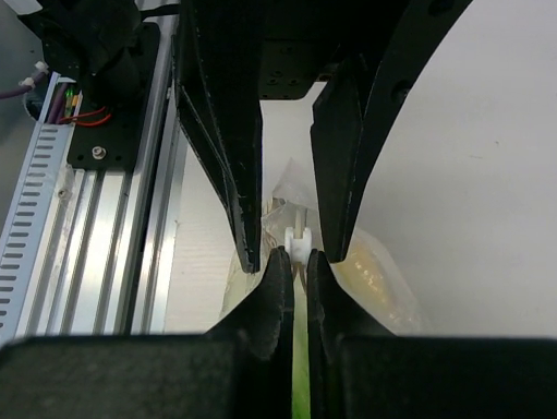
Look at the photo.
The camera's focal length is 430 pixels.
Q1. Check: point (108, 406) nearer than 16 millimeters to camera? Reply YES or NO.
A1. NO.

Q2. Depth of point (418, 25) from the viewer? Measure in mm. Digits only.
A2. 126

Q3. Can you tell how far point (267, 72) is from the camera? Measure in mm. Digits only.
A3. 175

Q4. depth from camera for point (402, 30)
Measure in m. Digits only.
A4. 0.13

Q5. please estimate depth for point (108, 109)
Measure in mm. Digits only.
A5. 470

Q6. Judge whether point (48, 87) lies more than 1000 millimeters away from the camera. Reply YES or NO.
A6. NO.

